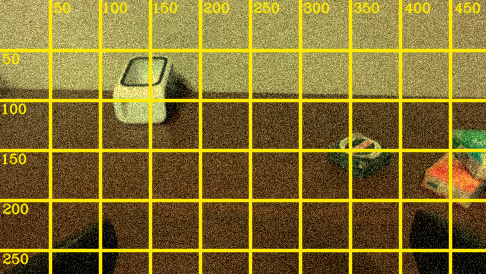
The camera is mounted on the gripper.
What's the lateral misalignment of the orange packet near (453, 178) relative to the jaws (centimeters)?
right by 22.8 cm
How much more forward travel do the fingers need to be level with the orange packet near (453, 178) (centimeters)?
21.4 cm
